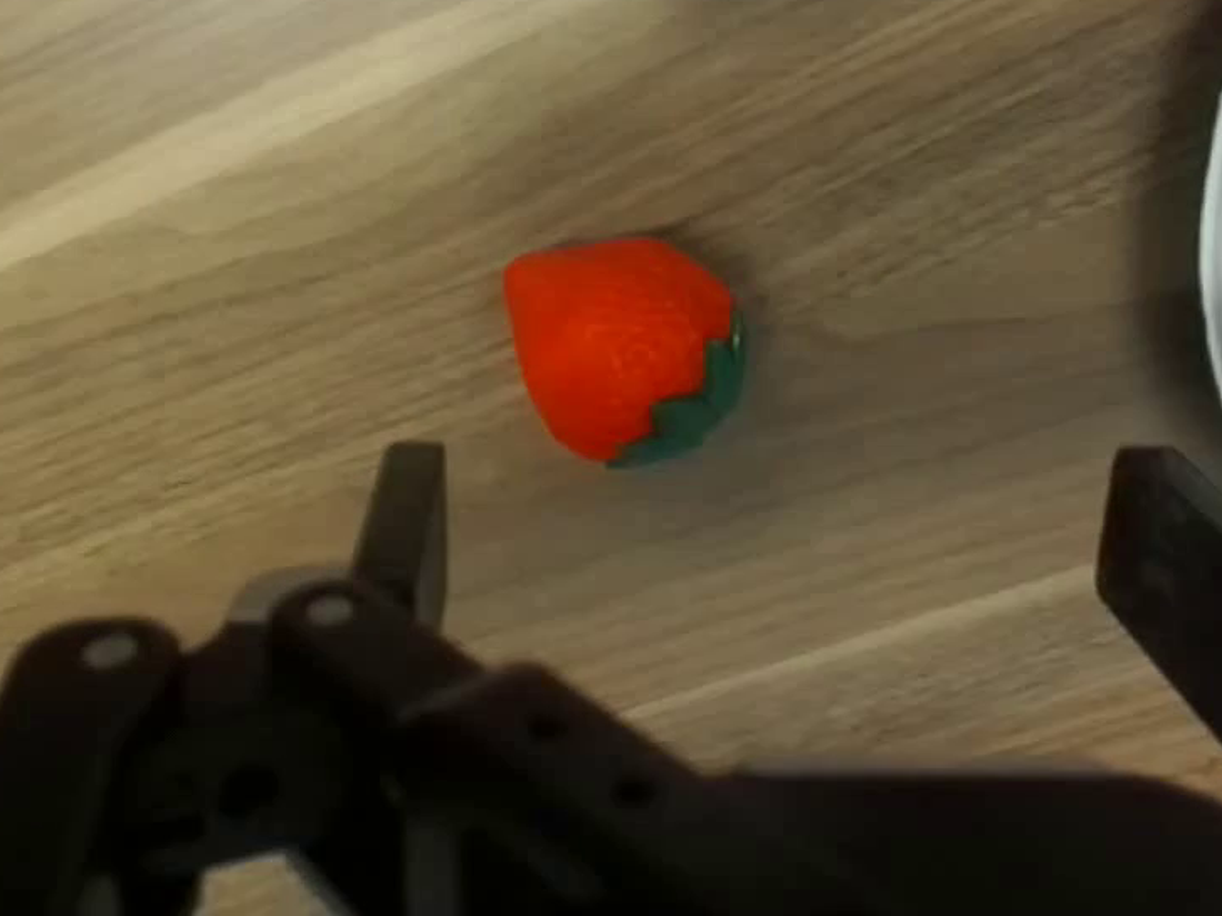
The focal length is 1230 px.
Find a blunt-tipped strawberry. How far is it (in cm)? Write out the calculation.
Location: (617, 347)
Opposite edges: (519, 370), (744, 325)
Apparent size = √((744 − 519)² + (370 − 325)²) = 229 px
True size ≈ 4.2 cm
Depth = focal length × true size ÷ apparent size = 1230 × 4.2 ÷ 229 = 22.6 cm
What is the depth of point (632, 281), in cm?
22.2
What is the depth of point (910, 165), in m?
0.244
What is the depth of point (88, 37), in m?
0.249
